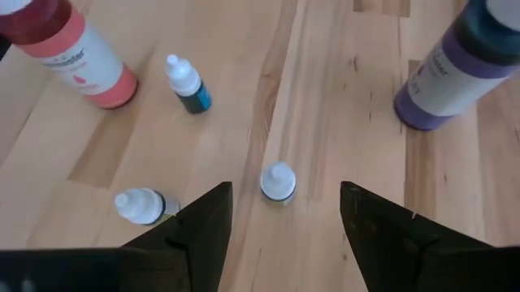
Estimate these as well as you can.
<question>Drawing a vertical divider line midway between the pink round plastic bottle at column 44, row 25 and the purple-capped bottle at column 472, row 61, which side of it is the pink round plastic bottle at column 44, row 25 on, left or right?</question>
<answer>left</answer>
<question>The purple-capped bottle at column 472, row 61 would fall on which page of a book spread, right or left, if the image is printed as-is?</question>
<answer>right</answer>
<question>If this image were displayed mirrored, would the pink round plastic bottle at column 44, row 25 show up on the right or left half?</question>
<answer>right</answer>
